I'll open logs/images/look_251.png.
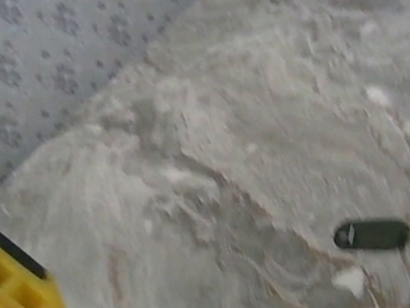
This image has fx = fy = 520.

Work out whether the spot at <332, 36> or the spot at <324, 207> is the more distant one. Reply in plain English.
The spot at <332, 36> is more distant.

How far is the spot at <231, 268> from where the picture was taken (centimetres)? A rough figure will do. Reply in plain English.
Its depth is about 37 centimetres.

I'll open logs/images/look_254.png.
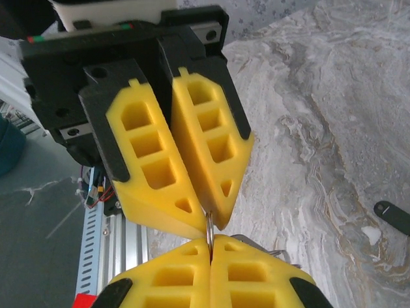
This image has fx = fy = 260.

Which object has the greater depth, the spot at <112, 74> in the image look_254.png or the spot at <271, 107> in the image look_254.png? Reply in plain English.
The spot at <271, 107> in the image look_254.png lies farther out.

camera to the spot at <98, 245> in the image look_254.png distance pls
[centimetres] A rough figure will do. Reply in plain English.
Roughly 43 centimetres from the viewpoint.

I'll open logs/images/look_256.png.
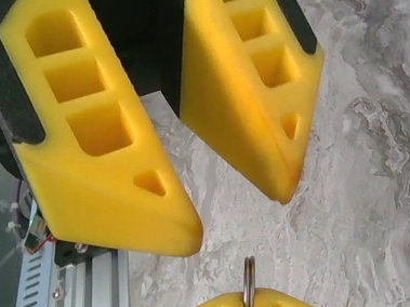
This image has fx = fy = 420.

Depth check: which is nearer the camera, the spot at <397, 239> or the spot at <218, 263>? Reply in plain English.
Pretty sure it's the spot at <397, 239>.

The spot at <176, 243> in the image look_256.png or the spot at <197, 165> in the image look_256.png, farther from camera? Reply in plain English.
The spot at <197, 165> in the image look_256.png is more distant.

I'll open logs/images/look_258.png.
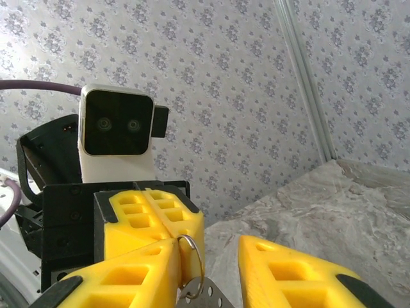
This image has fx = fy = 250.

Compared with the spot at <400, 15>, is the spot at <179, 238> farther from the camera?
no

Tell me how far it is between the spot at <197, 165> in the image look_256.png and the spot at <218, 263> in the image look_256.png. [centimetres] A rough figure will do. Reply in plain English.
~12 centimetres

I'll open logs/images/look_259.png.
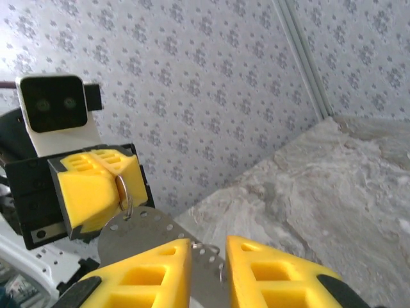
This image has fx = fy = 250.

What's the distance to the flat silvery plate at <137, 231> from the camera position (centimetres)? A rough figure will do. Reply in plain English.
Approximately 14 centimetres.

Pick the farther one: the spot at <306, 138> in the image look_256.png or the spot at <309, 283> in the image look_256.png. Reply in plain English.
I'd go with the spot at <309, 283> in the image look_256.png.

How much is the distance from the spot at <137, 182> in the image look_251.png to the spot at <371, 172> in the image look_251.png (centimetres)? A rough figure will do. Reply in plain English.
About 24 centimetres.

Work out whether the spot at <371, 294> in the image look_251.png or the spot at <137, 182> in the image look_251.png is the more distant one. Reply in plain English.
The more distant is the spot at <137, 182> in the image look_251.png.

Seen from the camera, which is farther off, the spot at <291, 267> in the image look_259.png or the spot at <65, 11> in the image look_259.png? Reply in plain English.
The farther one is the spot at <65, 11> in the image look_259.png.

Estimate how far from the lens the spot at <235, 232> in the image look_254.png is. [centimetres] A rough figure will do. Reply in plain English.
It's about 35 centimetres away.

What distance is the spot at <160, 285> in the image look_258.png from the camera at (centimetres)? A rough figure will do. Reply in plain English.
Roughly 6 centimetres.

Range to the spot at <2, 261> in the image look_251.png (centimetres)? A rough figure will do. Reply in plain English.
The depth is 17 centimetres.

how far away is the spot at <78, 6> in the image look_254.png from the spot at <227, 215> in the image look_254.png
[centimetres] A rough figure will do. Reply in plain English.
Best guess: 11 centimetres.

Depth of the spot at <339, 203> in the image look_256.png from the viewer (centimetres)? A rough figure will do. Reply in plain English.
Its depth is about 37 centimetres.

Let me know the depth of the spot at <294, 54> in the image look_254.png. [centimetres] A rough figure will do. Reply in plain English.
52 centimetres.

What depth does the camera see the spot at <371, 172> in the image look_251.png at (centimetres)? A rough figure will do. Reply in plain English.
Around 38 centimetres.

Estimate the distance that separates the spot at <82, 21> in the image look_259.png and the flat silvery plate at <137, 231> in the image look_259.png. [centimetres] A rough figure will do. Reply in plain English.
Around 67 centimetres, point to point.

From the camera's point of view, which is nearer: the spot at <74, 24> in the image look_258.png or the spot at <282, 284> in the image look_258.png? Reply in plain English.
Closer: the spot at <282, 284> in the image look_258.png

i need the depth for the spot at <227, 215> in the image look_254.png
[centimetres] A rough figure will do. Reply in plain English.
It's 10 centimetres away.

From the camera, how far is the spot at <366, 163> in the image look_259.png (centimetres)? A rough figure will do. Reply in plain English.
The camera is 53 centimetres from the spot at <366, 163> in the image look_259.png.

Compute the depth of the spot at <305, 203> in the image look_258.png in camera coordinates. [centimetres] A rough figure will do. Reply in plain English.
Roughly 66 centimetres.

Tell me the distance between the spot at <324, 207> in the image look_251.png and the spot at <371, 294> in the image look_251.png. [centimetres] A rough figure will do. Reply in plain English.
I get 8 centimetres.

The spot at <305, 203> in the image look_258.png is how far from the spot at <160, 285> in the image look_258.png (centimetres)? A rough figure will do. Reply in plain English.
Estimated: 66 centimetres.

